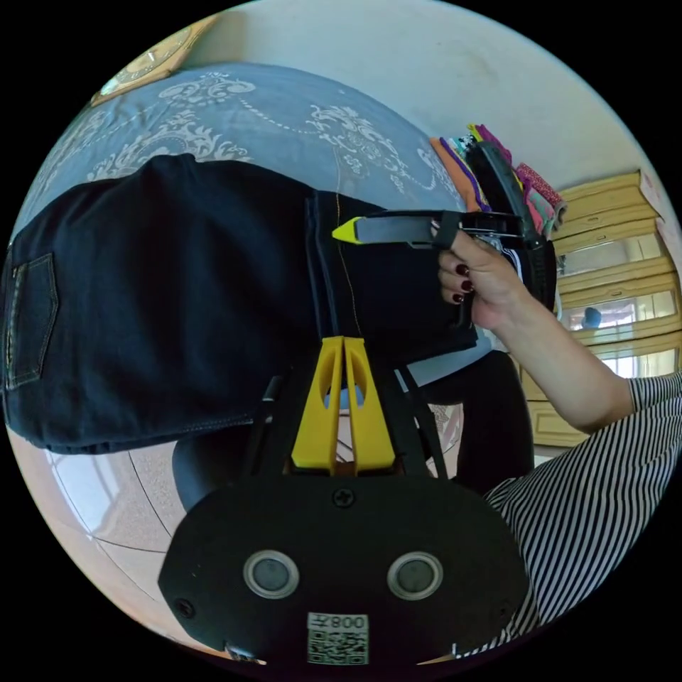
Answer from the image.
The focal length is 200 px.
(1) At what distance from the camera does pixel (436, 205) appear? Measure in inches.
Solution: 24 in
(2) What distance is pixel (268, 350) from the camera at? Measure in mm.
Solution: 242 mm
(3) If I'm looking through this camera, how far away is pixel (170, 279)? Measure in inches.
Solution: 7 in
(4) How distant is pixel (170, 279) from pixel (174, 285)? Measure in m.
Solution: 0.01 m
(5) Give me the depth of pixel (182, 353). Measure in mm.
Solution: 186 mm
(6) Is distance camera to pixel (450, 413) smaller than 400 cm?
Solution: yes
